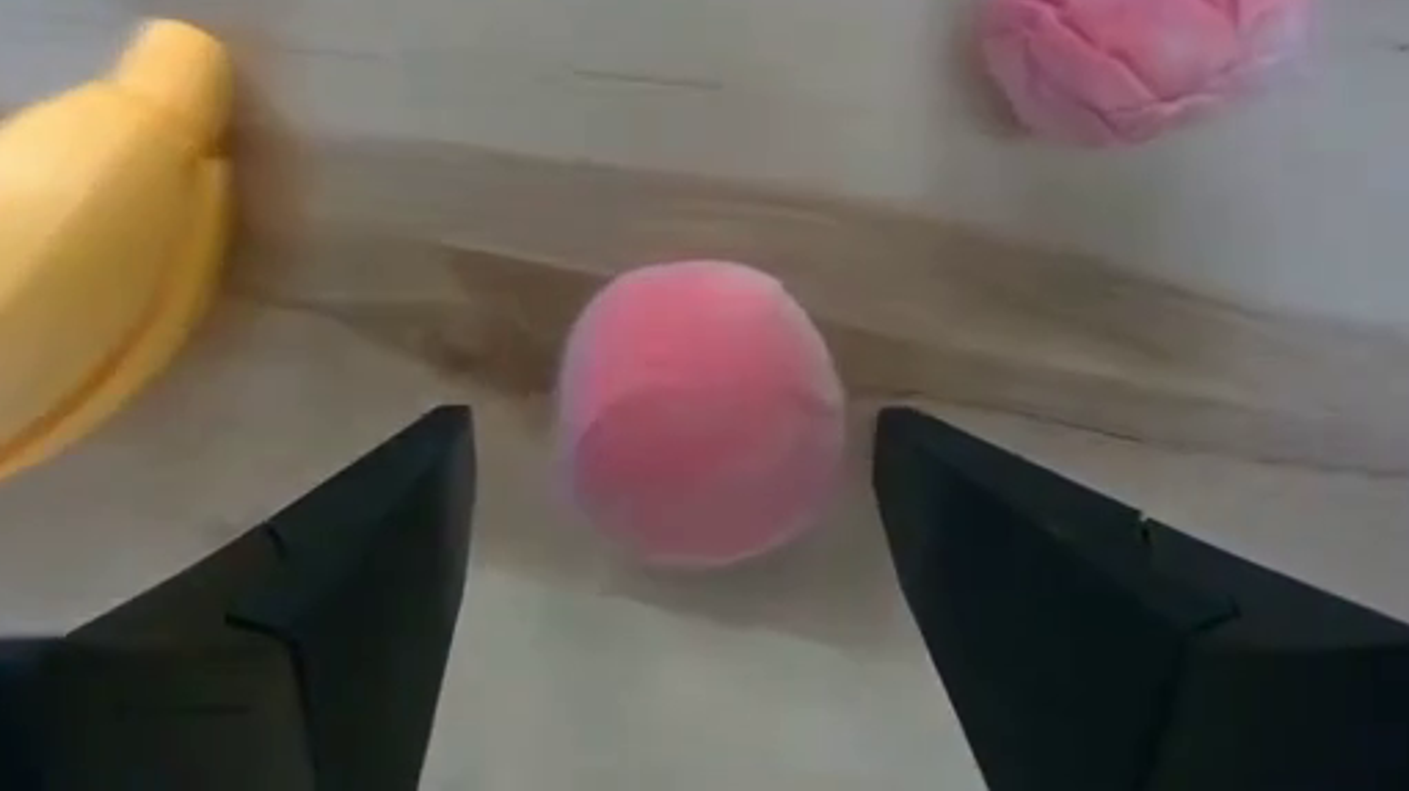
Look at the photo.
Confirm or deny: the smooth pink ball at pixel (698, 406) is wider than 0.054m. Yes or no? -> No
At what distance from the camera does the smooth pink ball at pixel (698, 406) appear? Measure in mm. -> That's 93mm.
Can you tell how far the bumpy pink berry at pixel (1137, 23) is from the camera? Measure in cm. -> Around 8.1cm.
